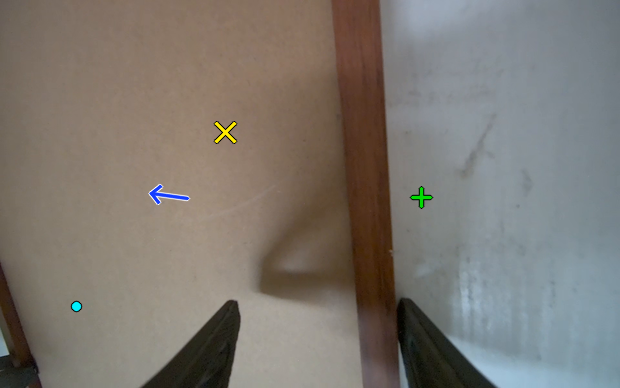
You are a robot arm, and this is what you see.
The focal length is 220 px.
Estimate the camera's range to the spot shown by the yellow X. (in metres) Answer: 0.104
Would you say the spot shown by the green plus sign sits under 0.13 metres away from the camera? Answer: Yes.
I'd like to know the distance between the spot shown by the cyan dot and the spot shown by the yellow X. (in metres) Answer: 0.190
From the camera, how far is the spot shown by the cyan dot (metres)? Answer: 0.167
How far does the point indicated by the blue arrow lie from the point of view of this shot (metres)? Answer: 0.123
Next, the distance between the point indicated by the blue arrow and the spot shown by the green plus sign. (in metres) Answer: 0.141
